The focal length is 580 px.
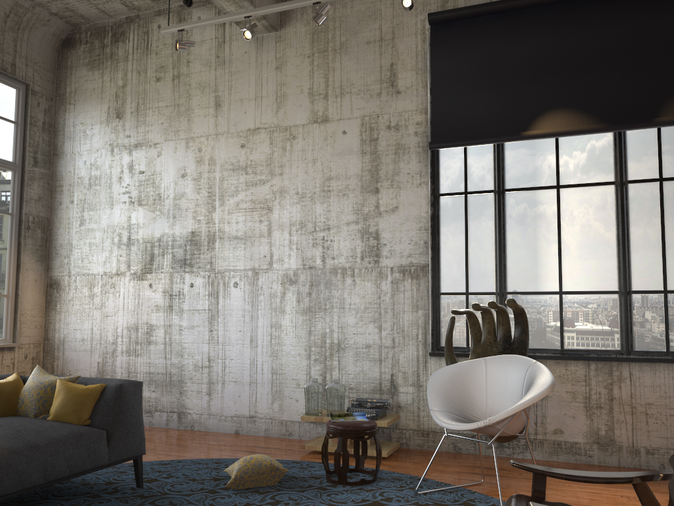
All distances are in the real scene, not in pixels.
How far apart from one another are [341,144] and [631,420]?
3965 mm

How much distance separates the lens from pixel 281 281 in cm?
658

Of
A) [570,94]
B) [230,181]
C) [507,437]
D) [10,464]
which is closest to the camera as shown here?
[10,464]

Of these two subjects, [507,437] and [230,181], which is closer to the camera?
[507,437]

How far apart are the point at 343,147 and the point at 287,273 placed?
153 cm

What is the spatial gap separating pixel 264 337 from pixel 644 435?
3.88 meters

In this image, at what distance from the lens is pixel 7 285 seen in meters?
7.34

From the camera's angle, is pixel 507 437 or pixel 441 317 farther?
pixel 441 317

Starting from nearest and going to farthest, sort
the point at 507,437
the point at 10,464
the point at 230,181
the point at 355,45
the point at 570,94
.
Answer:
1. the point at 10,464
2. the point at 507,437
3. the point at 570,94
4. the point at 355,45
5. the point at 230,181

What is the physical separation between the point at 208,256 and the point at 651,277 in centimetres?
471

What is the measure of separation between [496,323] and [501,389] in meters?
1.38

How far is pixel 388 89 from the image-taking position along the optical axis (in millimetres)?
6309

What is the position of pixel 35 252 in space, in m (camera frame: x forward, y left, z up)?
(7.67, 3.96, 0.26)

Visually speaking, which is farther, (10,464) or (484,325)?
(484,325)

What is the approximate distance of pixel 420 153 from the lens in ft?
20.1

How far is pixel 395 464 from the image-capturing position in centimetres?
525

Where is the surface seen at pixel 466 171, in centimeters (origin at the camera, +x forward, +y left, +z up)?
(603, -134, 104)

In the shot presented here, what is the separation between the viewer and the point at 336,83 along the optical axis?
6531 mm

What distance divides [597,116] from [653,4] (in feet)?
3.65

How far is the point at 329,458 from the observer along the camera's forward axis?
5.48 metres

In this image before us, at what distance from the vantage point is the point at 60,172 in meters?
7.88

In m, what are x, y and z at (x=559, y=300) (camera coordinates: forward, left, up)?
(5.62, -2.15, -0.27)

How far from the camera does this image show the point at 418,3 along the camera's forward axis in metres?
6.26
